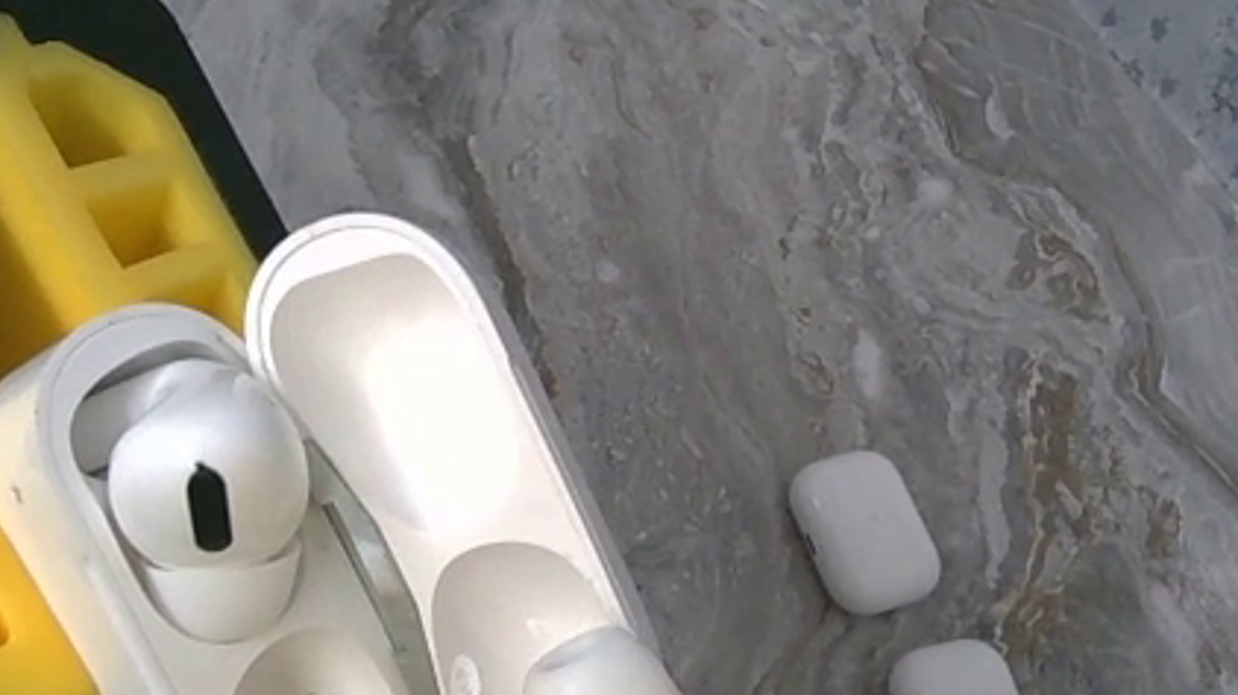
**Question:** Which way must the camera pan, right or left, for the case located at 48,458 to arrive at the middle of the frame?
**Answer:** Left

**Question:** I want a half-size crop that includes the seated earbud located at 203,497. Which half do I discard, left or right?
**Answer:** Right

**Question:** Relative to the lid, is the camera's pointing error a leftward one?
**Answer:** No

